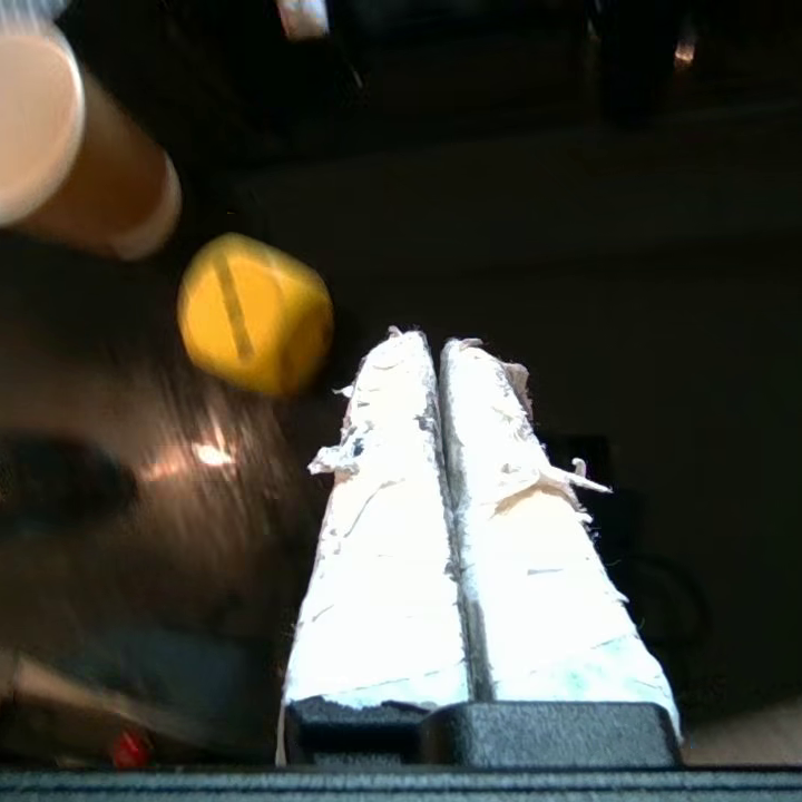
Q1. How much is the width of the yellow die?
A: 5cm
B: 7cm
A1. B

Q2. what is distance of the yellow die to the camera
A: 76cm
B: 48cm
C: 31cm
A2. C

